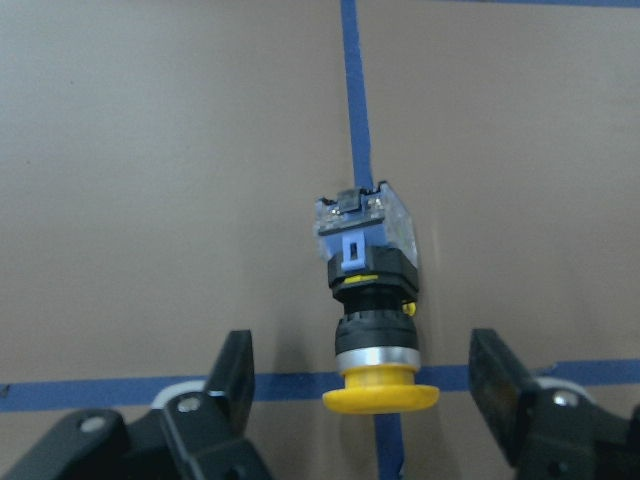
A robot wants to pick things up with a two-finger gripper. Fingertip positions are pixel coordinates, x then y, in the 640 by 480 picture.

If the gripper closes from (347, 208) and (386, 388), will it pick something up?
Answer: No

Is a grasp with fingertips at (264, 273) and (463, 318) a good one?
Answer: Yes

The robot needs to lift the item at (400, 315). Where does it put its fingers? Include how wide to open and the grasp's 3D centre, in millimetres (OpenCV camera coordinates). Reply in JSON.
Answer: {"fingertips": [[294, 296], [440, 302]], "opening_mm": 58, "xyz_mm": [16, 24, 183]}

